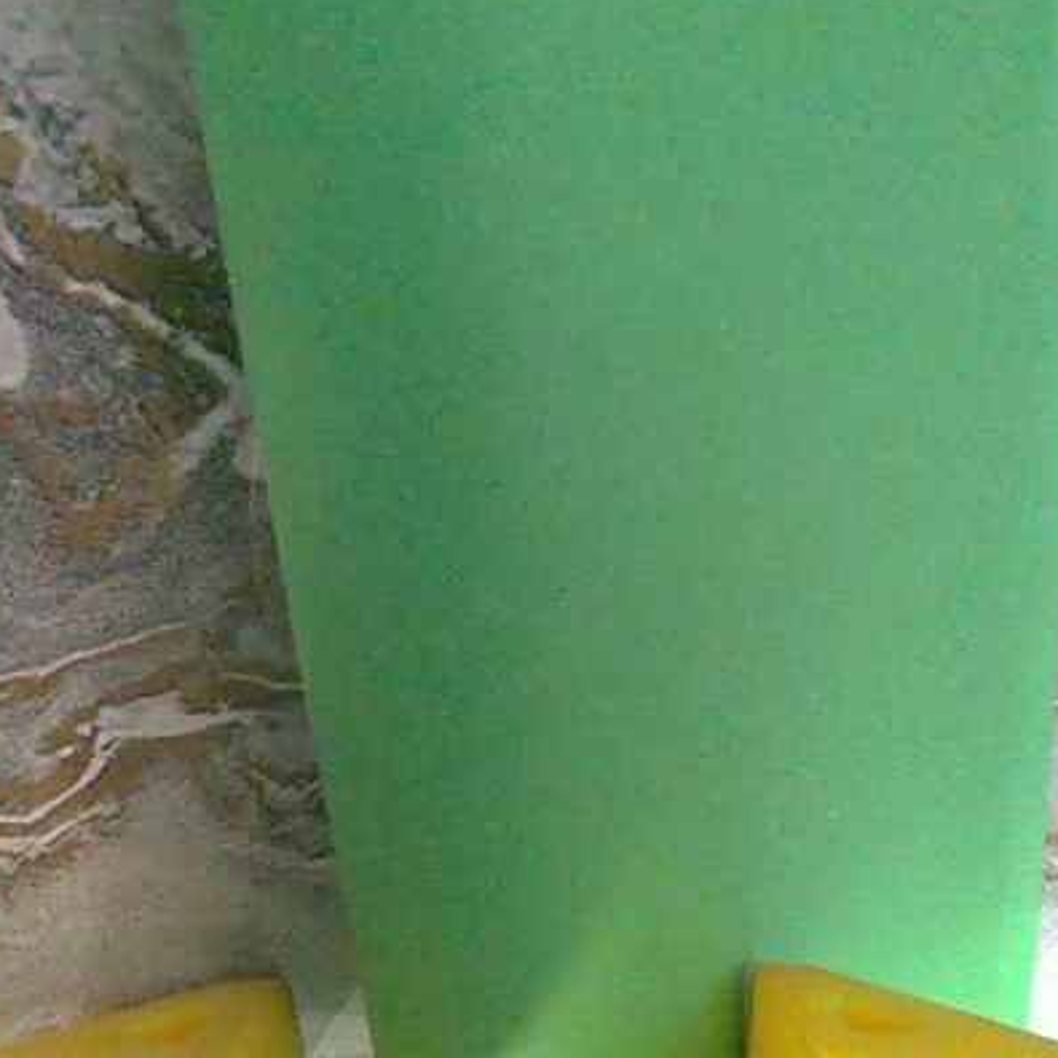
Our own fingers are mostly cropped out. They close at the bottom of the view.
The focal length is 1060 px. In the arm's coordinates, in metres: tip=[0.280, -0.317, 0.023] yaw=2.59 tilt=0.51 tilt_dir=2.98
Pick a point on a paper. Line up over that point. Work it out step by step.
Paper: at (673, 523)
Spot straight below the gripper: (499, 1010)
Error right in the picture ≈ 0.015 m
Error up in the picture ≈ 0.044 m
Picture right, in the arm's axes = (cos(yaw), sin(yaw)) = (cos(2.59), sin(2.59)) = (-0.852, 0.524)
Picture up, in the arm's axes = (-sin(yaw), cos(yaw)) = (-0.524, -0.852)
Move = error right · picture right + error up · picture up = 0.015 · (-0.852, 0.524) + 0.044 · (-0.524, -0.852) = (-0.036, -0.030) m
Goal = tip + move = (0.280, -0.317) + (-0.036, -0.030) = (0.244, -0.347) m
Length of the move = √((-0.036)² + (-0.030)²) = 0.047 m
Lined up before the move (within 0.02 m)? 0.047 ≥ 0.02, so no
